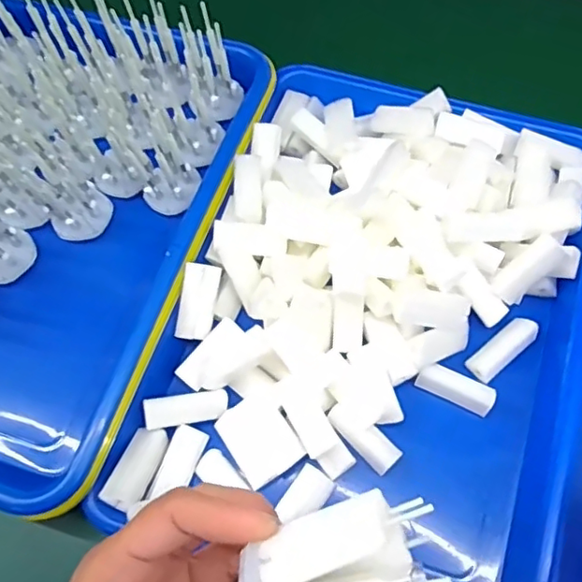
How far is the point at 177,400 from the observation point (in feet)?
1.102

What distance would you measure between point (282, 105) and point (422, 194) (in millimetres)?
132

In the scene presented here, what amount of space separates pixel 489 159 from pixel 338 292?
0.136 m

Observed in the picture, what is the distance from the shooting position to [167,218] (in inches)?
15.63

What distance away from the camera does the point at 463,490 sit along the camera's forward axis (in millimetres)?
325

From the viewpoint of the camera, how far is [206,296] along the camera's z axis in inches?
14.03

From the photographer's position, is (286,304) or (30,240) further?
(30,240)

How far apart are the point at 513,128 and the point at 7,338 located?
360mm

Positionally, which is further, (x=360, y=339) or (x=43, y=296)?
(x=43, y=296)

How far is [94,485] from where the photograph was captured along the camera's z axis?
0.310 meters

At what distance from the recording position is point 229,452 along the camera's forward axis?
1.092ft

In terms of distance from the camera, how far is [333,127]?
0.398 meters

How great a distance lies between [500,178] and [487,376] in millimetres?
130

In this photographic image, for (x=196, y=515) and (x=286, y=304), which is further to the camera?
(x=286, y=304)

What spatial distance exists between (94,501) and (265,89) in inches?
11.12

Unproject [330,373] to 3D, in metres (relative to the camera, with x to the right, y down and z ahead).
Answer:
(0.022, 0.047, 0.327)

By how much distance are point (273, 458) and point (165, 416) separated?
0.066 m

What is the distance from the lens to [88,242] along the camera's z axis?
0.395 metres

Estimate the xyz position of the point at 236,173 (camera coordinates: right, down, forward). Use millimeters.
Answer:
(-35, -75, 379)

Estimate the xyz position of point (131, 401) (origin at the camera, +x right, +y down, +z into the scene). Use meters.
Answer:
(-0.088, 0.062, 0.328)

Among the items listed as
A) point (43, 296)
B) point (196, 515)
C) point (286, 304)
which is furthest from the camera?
point (43, 296)

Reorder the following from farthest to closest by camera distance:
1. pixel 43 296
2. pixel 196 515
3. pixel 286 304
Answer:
pixel 43 296, pixel 286 304, pixel 196 515

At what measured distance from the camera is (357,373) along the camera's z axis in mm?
331
